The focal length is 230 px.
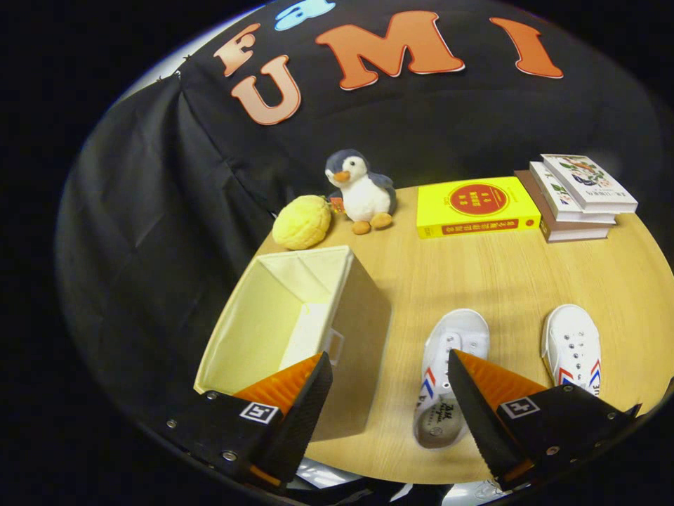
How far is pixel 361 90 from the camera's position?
51.8cm

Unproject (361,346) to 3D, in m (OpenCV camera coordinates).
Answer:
(0.026, 0.131, 0.260)

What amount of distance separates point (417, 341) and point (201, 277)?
978mm

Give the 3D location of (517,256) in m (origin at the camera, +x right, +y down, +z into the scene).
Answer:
(0.313, 0.004, 0.316)

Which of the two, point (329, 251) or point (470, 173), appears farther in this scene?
point (470, 173)

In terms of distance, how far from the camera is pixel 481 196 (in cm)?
42.3

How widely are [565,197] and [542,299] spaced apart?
253 millimetres

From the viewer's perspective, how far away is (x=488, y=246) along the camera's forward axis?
14.37 inches

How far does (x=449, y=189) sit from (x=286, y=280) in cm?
43.6

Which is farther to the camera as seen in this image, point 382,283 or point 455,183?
point 455,183

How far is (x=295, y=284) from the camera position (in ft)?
1.304

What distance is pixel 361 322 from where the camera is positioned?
26.8 cm

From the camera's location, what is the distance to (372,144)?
0.667m

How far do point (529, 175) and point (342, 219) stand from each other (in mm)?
540

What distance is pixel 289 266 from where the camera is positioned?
354mm

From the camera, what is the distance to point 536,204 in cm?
33.0

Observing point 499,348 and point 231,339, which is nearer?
point 499,348
